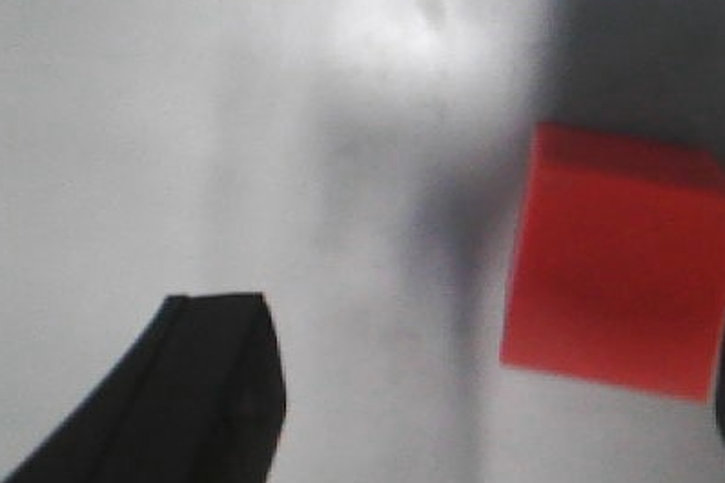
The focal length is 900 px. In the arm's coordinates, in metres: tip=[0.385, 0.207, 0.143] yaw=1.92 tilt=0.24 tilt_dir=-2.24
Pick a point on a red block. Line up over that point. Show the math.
Red block: at (633, 223)
Where the gripper would land: (509, 262)
Gap right in the image: about 0.021 m
Gap up in the image: about 0.007 m
Image right, in the arm's axes = (cos(yaw), sin(yaw)) = (cos(1.92), sin(1.92)) = (-0.342, 0.940)
Image up, in the arm's axes = (-sin(yaw), cos(yaw)) = (-0.940, -0.342)
Move = gap right * image right + gap up * image up = 0.021 * (-0.342, 0.940) + 0.007 * (-0.940, -0.342) = (-0.014, 0.017) m
Target = tip + move = (0.385, 0.207) + (-0.014, 0.017) = (0.371, 0.224) m
Distance to move = sqrt((-0.014)^2 + 0.017^2) = 0.022 m
Lined up to begin with (within 0.02 m)? 0.022 >= 0.02, so no
